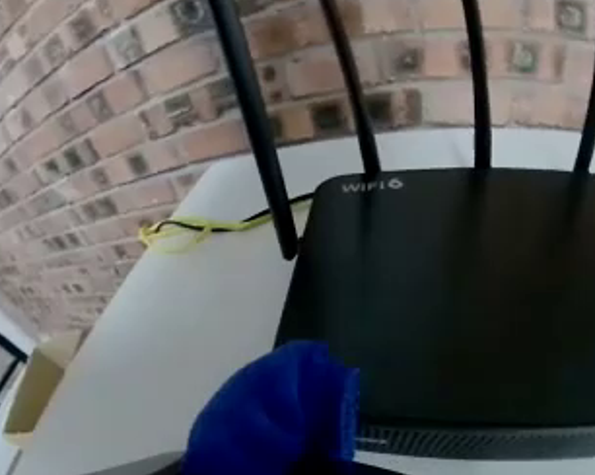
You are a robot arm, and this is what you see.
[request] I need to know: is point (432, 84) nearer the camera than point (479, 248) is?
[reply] No.
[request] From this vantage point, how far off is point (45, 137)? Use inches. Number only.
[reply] 18.8
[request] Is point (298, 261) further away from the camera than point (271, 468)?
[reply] Yes.
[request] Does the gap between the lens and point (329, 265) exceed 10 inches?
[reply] No.
